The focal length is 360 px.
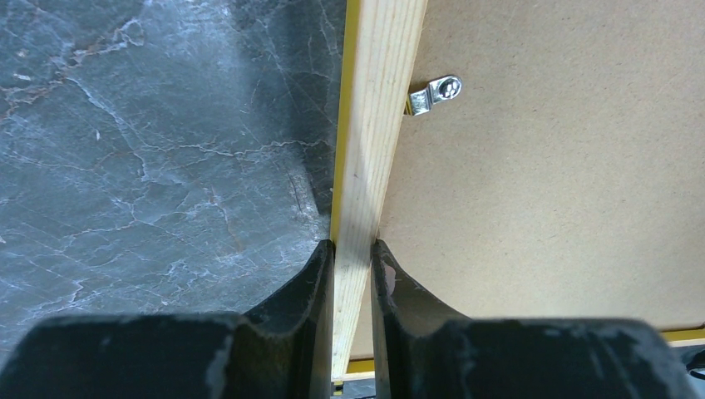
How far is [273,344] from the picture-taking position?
4.2cm

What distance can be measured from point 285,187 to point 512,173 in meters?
0.090

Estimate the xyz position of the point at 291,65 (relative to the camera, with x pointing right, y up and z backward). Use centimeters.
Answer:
(-1.9, 3.9, -10.2)

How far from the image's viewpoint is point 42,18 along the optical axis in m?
0.086

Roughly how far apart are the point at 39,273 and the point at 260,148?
0.399 ft

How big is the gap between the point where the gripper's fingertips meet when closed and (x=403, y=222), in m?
0.026

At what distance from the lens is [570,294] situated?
22.7 centimetres

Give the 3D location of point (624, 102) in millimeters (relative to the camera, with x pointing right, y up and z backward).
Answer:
(93, 34, -125)

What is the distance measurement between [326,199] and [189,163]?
0.168 feet

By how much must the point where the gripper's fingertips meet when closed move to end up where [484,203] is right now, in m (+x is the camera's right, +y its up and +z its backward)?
(0.057, 0.018, -0.006)

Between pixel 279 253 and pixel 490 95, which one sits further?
pixel 279 253

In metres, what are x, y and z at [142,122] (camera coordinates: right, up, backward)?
(-0.066, 0.024, -0.109)

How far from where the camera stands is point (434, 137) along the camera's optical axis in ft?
0.416

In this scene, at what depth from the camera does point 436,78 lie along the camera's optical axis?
110mm

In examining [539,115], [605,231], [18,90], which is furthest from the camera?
[605,231]

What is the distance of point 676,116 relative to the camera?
0.434 ft

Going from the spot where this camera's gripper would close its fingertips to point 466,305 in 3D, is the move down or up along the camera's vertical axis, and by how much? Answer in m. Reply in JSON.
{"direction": "down", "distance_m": 0.046}

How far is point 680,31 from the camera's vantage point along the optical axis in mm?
108

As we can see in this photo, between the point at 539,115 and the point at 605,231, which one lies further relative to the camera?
the point at 605,231

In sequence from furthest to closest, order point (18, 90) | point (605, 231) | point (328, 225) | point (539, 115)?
1. point (605, 231)
2. point (328, 225)
3. point (539, 115)
4. point (18, 90)

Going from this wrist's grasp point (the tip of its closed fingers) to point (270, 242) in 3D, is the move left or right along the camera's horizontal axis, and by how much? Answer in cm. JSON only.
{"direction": "left", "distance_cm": 3.7}

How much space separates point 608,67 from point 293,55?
0.325 feet

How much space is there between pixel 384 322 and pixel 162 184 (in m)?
0.100

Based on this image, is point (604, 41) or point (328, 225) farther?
point (328, 225)

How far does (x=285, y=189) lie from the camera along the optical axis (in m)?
0.137

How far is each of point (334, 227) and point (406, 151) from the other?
4.0 centimetres

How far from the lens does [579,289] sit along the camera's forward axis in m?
0.224
